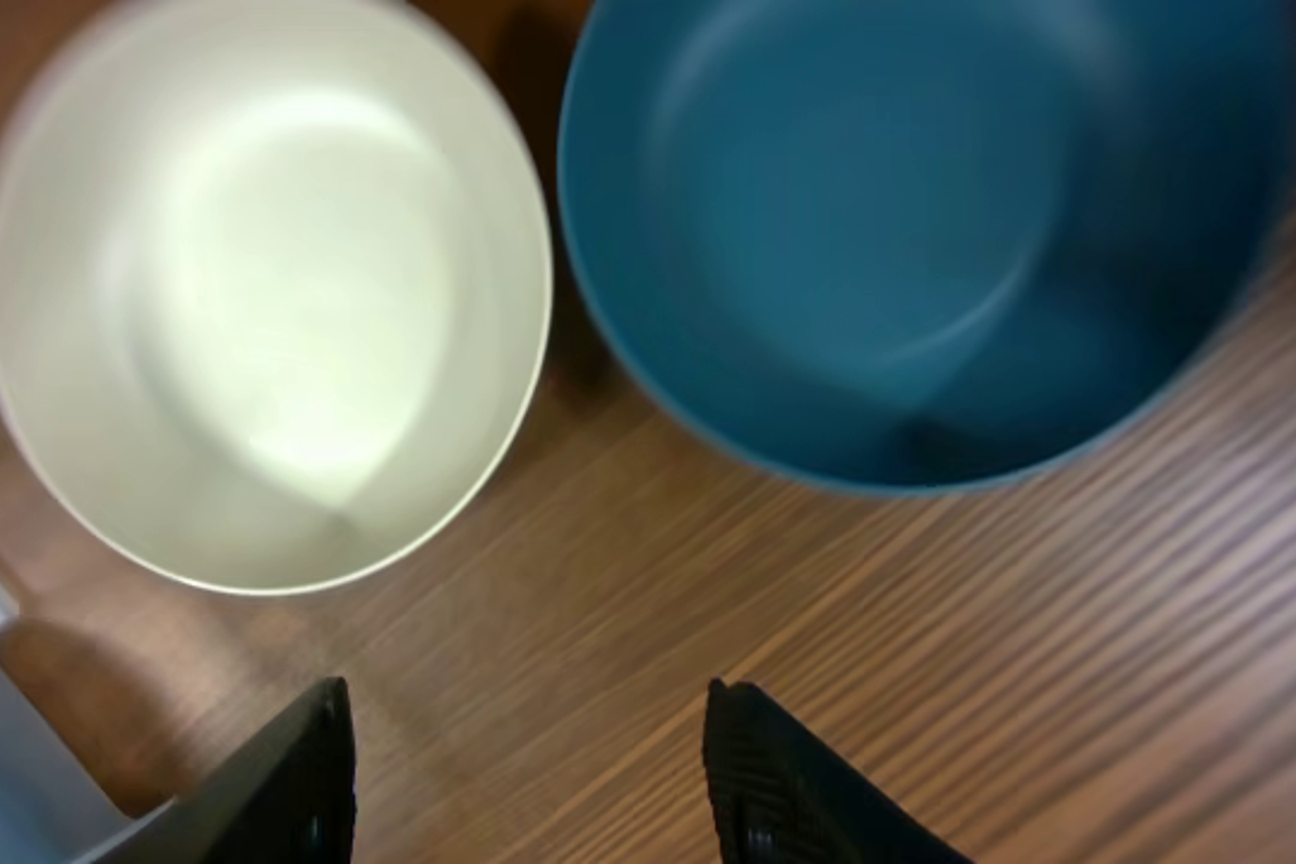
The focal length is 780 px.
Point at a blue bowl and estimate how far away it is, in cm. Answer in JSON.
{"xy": [922, 200], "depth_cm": 26.8}
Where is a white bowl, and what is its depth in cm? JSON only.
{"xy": [265, 248], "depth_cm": 29.8}
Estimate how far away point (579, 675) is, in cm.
29.0
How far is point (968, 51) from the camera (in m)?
0.26
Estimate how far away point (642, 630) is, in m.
0.29
